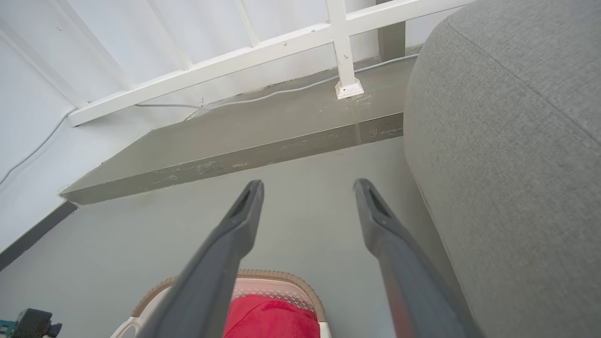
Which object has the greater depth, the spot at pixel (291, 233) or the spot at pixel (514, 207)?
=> The spot at pixel (291, 233)
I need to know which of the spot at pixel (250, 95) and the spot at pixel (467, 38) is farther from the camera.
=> The spot at pixel (250, 95)
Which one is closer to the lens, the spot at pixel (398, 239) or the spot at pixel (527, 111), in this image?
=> The spot at pixel (398, 239)
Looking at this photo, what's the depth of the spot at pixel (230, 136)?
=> 67.5 cm
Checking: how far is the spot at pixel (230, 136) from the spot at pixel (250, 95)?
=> 23.2 cm
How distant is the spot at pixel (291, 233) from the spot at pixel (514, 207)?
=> 38.9 cm
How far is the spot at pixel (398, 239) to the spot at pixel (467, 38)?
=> 24.1 cm
